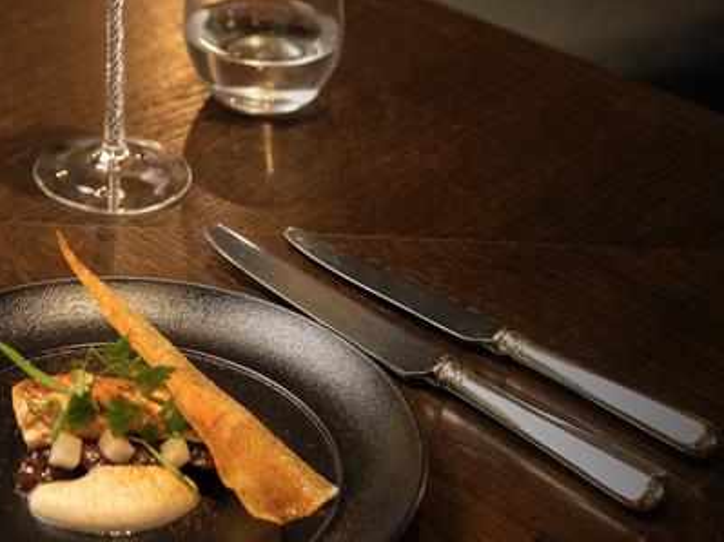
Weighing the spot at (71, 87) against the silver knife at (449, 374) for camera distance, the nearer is the silver knife at (449, 374).
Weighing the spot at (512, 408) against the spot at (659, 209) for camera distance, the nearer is the spot at (512, 408).
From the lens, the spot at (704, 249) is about 1.24 m away.
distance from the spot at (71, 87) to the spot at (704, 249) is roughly 0.32 m
